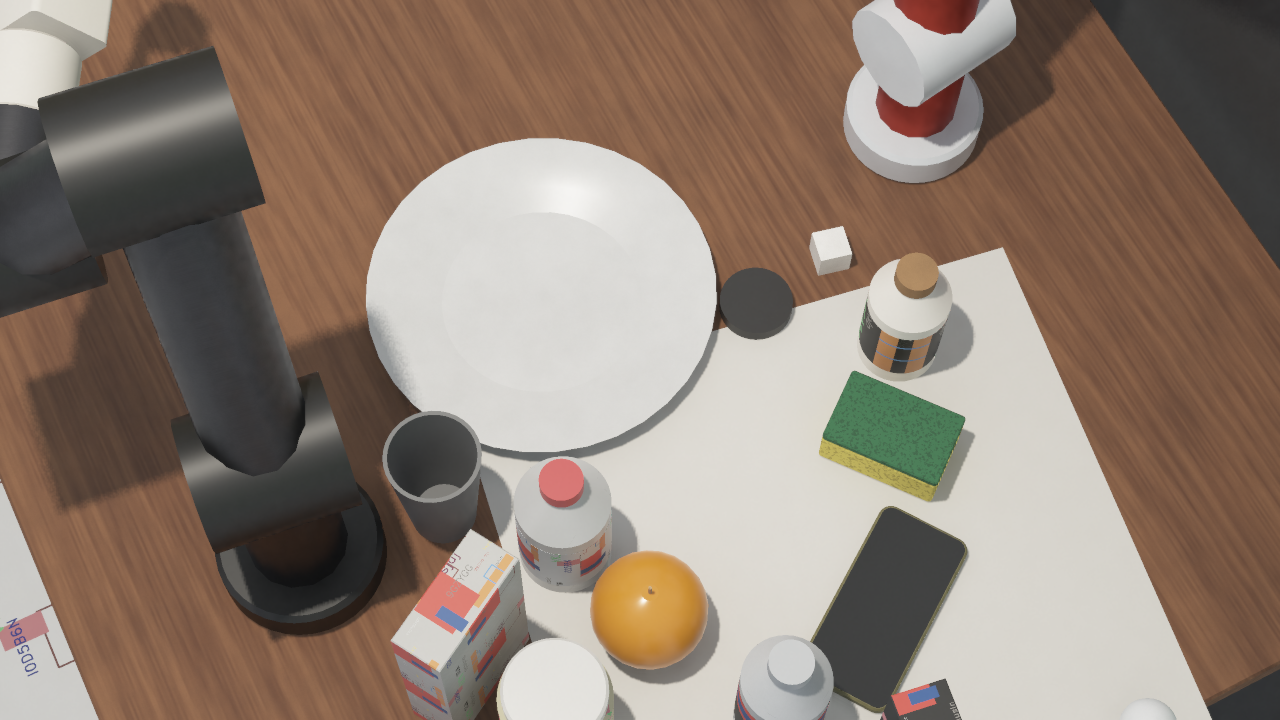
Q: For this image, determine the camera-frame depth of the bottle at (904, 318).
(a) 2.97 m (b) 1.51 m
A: b
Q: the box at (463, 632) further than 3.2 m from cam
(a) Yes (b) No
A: b
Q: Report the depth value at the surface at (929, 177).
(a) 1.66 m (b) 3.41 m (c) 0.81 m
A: a
